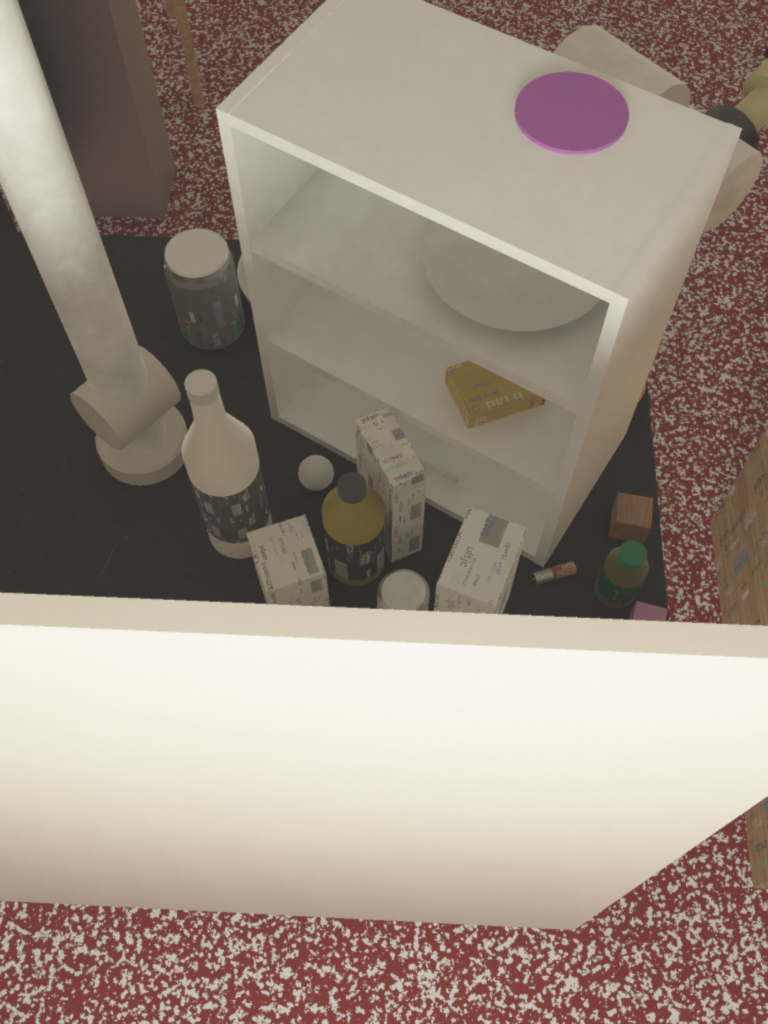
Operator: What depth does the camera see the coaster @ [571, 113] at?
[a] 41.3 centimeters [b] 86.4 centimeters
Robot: b
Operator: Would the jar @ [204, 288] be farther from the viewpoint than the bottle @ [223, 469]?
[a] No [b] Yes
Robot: b
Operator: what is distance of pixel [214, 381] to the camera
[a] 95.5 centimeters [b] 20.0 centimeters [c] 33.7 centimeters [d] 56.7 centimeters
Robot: a
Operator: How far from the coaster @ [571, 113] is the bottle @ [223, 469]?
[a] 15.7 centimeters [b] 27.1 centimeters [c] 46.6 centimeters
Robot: c
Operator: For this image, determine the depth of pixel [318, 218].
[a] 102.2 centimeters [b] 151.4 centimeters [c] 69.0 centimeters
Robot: a
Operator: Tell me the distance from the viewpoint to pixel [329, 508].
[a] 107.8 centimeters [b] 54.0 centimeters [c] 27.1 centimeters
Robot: a
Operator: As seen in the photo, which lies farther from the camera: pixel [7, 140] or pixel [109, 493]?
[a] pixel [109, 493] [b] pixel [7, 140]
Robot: a
